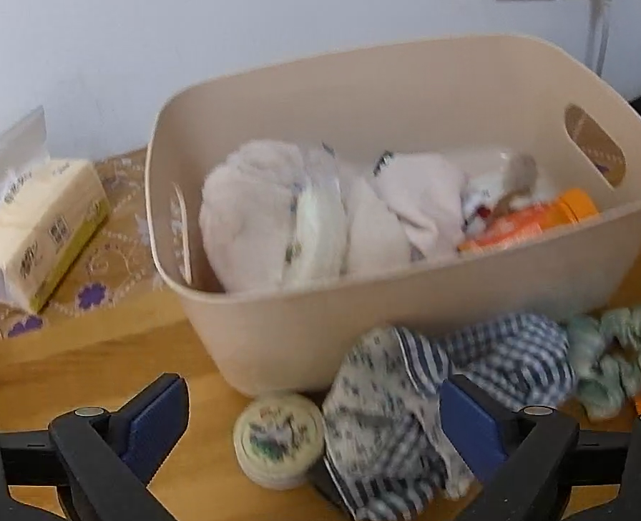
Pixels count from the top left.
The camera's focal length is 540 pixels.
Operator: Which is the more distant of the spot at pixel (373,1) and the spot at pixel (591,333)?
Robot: spot at pixel (373,1)
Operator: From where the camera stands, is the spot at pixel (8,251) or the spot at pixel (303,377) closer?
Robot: spot at pixel (303,377)
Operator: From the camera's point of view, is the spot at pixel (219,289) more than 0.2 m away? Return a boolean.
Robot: True
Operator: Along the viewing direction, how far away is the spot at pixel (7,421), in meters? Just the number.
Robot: 0.316
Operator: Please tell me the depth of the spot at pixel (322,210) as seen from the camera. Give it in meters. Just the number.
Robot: 0.294
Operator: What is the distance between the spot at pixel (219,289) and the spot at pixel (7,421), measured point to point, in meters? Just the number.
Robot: 0.185
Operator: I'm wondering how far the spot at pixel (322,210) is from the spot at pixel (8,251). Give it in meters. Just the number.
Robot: 0.228
